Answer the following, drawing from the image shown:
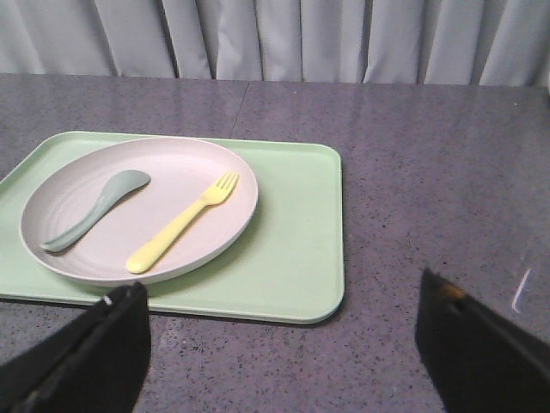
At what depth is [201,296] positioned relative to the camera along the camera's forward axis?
359 millimetres

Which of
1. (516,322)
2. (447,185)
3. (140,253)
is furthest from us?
(447,185)

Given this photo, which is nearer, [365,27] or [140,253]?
[140,253]

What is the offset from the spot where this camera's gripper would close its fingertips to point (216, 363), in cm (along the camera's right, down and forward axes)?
(-4.4, 9.1, 19.7)

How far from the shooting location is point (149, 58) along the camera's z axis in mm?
736

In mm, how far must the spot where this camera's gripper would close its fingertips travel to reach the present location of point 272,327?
232

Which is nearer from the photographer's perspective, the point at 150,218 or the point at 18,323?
the point at 18,323

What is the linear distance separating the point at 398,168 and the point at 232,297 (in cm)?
27.1

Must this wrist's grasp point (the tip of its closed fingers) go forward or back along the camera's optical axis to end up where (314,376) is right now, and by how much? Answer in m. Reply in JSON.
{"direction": "forward", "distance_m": 0.188}

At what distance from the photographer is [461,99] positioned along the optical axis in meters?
0.67

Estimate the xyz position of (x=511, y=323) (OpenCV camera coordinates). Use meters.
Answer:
(0.049, 0.026, 0.088)

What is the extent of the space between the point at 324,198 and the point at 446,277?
0.15 m

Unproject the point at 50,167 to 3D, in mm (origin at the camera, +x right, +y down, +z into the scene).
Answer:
(-271, -36, 521)

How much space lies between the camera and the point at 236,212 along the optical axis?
1.440 feet

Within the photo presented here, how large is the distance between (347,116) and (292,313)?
36.7 centimetres

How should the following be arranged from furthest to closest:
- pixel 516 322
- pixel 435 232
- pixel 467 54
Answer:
pixel 467 54
pixel 435 232
pixel 516 322

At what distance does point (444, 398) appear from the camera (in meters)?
0.10

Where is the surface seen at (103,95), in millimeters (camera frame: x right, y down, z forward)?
(-276, -166, 698)

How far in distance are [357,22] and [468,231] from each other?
1.345 feet

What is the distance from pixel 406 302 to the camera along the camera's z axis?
1.163ft

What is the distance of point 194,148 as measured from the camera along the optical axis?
509 millimetres

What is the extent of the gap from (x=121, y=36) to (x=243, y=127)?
292mm

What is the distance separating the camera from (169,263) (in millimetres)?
386

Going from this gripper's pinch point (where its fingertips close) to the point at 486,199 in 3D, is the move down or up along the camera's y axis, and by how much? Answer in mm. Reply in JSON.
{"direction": "up", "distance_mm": 29}

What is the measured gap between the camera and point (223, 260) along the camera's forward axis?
393mm

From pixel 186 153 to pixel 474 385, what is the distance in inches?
17.99
